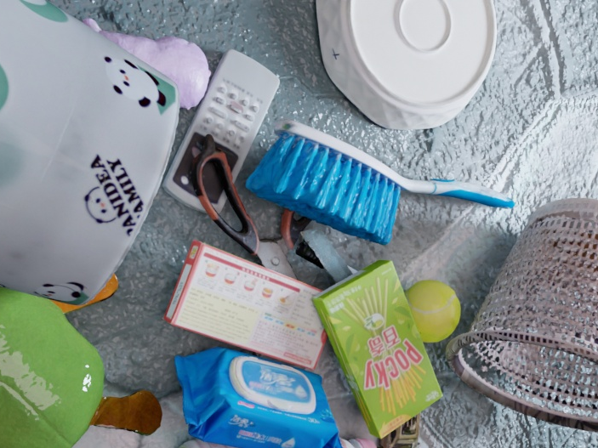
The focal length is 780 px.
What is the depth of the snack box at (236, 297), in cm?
72.2
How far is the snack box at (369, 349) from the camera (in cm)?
76.5
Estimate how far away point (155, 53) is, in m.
0.661
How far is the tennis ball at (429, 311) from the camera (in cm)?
81.0
